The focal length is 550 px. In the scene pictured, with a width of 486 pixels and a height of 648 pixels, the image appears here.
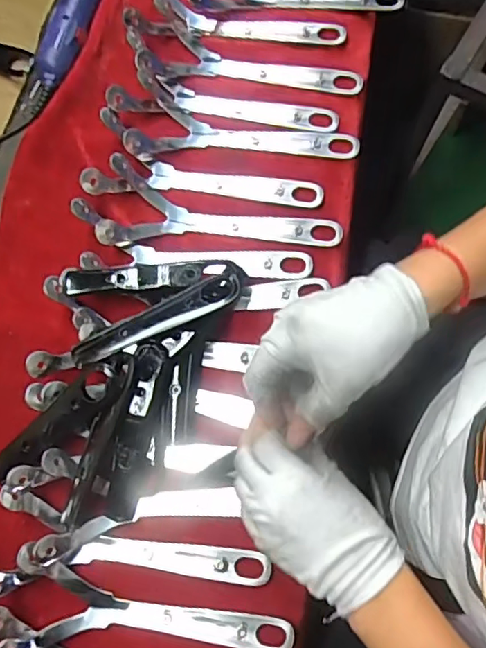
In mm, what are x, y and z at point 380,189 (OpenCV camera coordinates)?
(321, -310, 1304)

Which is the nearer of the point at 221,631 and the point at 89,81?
the point at 221,631

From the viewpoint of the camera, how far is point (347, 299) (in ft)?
1.131

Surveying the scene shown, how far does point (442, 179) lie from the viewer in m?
1.292

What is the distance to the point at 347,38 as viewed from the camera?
58.7 cm

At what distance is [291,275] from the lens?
504mm

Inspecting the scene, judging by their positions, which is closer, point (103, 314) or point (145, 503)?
point (145, 503)

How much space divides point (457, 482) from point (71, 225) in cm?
40.3

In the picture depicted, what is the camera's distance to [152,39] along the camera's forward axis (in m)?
0.578

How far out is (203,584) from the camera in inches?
16.86

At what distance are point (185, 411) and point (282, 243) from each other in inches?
7.15

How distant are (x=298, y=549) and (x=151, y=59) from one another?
47.3 centimetres

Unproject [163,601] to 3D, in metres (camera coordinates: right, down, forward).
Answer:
(-0.065, 0.227, 0.428)

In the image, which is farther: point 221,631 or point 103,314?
point 103,314

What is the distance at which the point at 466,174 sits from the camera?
1282mm

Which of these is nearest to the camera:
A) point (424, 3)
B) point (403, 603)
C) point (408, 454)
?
point (403, 603)

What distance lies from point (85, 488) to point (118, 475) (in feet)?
0.095

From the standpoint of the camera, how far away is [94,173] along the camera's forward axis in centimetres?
51.4

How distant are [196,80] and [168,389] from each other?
1.073 ft

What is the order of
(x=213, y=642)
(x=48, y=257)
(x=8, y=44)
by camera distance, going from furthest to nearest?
(x=8, y=44)
(x=48, y=257)
(x=213, y=642)

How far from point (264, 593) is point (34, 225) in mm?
391

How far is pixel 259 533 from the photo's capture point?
0.353m

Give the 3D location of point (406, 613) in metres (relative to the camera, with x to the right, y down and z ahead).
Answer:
(0.100, 0.177, 0.323)
